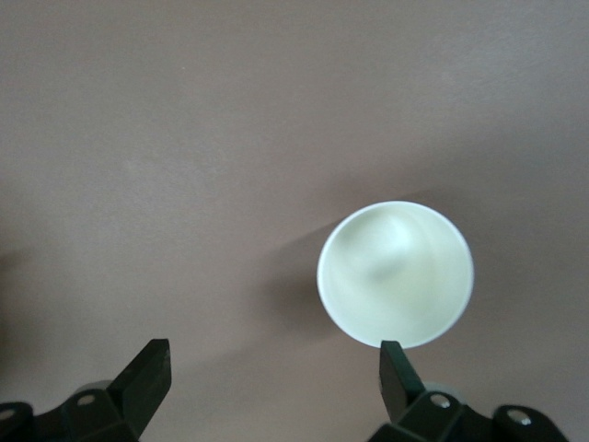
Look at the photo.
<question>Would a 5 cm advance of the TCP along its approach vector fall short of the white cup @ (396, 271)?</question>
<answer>yep</answer>
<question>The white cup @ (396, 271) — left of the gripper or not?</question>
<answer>nope</answer>
